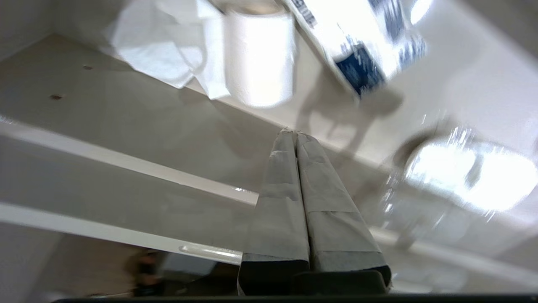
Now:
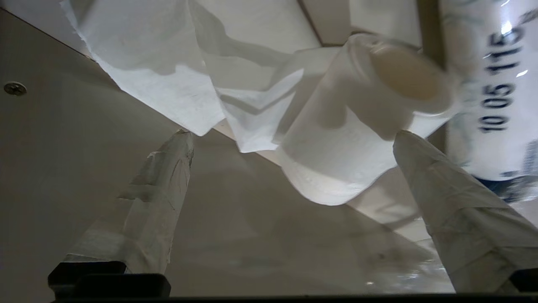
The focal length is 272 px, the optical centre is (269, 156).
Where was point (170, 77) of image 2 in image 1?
[157, 54]
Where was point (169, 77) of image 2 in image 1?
[157, 54]
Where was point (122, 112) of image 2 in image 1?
[136, 77]
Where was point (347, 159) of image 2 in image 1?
[251, 62]
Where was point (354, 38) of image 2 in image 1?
[232, 2]
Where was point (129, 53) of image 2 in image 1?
[135, 44]
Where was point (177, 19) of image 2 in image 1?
[154, 19]
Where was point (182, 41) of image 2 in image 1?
[158, 30]
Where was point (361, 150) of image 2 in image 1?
[253, 52]
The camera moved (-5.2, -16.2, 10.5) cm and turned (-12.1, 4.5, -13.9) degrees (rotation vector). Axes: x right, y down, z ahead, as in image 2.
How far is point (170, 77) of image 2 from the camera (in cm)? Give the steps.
In image 1: (157, 54)
Lens distortion: small
Corrected for the turn = (157, 54) rotated by (12.1, -4.5, 13.9) degrees = (156, -55)
Shift in y = -55 - 77 = -132 px
Pixels from centre = -55 - 156 = -211 px
Depth = (focal length × move down - pixels from centre × move ahead) / shift = (272 × (-16.2) - (-211) × 10.5) / (-132) = (-4406.4 - (-2215.5)) / (-132) = -2190.9 / (-132) = 16.6 cm
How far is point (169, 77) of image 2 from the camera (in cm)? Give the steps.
In image 1: (157, 54)
Lens distortion: small
Corrected for the turn = (157, 54) rotated by (12.1, -4.5, 13.9) degrees = (156, -55)
Shift in y = -55 - 77 = -132 px
Pixels from centre = -55 - 156 = -211 px
Depth = (focal length × move down - pixels from centre × move ahead) / shift = (272 × (-16.2) - (-211) × 10.5) / (-132) = (-4406.4 - (-2215.5)) / (-132) = -2190.9 / (-132) = 16.6 cm
